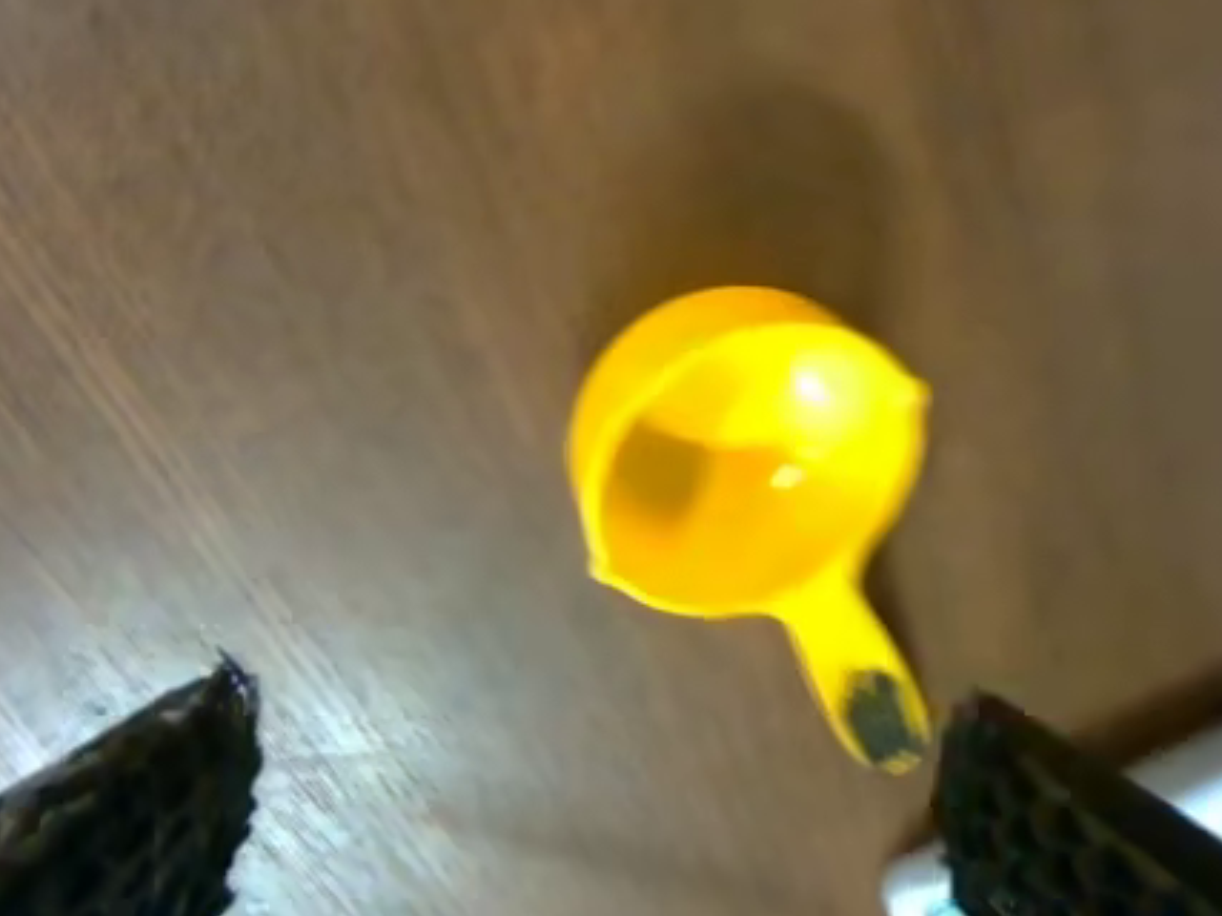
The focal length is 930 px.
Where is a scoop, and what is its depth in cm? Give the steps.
Position in the image: (754, 450)
Opposite edges: (718, 618), (898, 359)
Size in pixels = √((898 − 718)² + (618 − 359)²) = 315 px
Actual size ≈ 6.2 cm
Distance = focal length × actual size / size in pixels = 930 × 6.2 / 315 = 18.3 cm
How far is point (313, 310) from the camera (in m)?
0.176
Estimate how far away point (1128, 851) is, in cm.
6.6
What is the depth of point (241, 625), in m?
0.198
